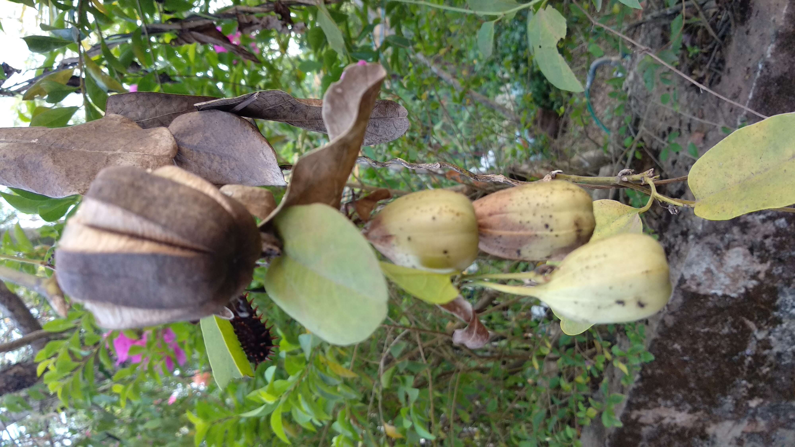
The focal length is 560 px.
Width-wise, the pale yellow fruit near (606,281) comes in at 2.1 cm.
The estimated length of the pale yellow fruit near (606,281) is 4.8 cm.
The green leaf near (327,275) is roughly 2.5 cm across.
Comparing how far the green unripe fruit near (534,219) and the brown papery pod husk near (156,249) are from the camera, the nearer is the brown papery pod husk.
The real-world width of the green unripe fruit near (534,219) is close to 2.2 cm.
